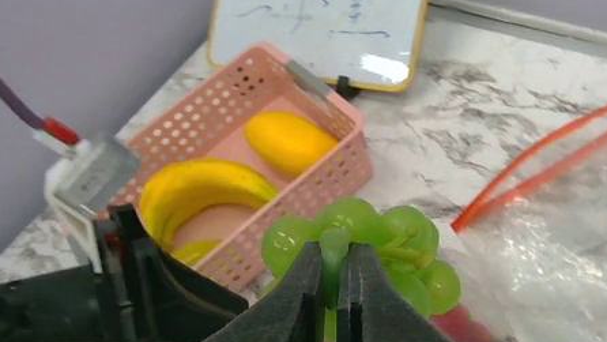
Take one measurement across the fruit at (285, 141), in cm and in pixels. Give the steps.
Real size ≈ 6.1 cm
Endpoints: (270, 164), (303, 117)
Size in pixels = √((303 - 270)² + (164 - 117)²) = 57 px
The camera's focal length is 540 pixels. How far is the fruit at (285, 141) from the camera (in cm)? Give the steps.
Distance from the camera = focal length · real size / size in pixels = 540 · 6.1 / 57 = 57.8 cm
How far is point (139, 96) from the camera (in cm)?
78.2
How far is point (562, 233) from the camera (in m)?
0.48
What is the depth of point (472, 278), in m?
0.48
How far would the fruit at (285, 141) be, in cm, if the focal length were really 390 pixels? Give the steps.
Distance from the camera = focal length · real size / size in pixels = 390 · 6.1 / 57 = 41.7 cm
